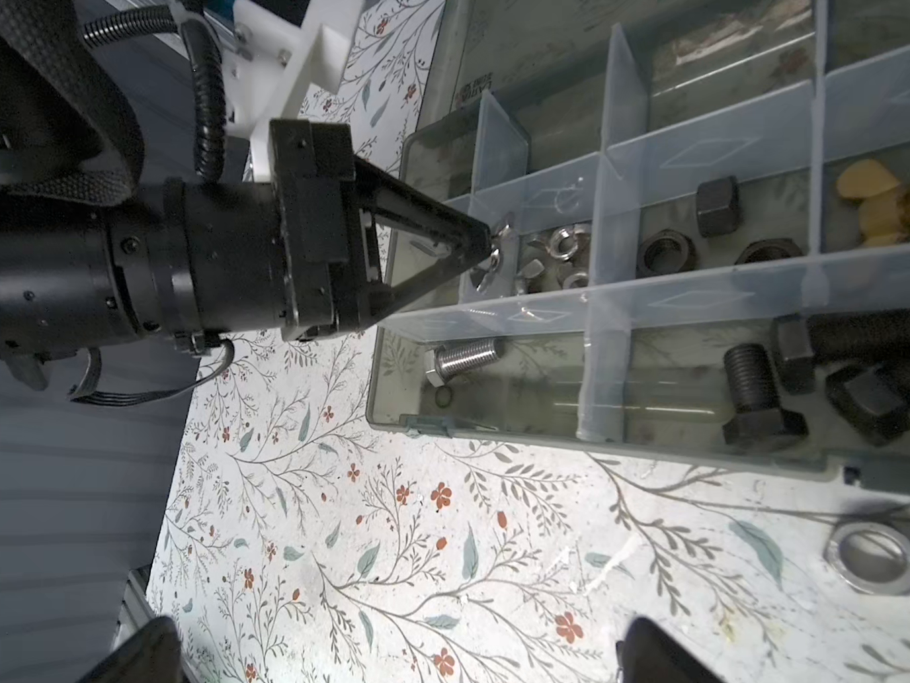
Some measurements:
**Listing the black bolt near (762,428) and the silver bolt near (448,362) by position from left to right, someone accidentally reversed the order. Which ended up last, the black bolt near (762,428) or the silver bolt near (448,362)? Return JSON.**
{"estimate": "the silver bolt"}

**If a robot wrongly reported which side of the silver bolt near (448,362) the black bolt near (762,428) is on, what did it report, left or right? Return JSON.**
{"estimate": "left"}

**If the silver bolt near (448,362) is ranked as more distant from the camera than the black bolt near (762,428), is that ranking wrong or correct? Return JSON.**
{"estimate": "correct"}

